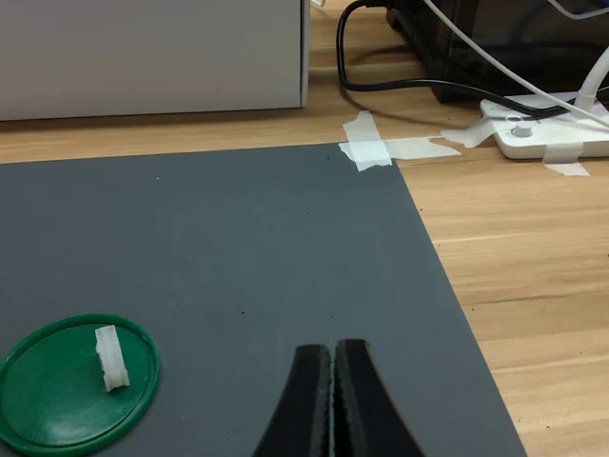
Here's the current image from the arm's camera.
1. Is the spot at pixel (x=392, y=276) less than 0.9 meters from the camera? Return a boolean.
True
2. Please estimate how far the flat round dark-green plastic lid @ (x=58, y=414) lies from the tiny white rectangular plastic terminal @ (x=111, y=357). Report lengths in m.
0.037 meters.
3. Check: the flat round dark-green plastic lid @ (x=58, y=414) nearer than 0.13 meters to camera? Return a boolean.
False
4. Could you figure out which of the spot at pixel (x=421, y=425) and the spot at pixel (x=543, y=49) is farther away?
The spot at pixel (x=543, y=49).
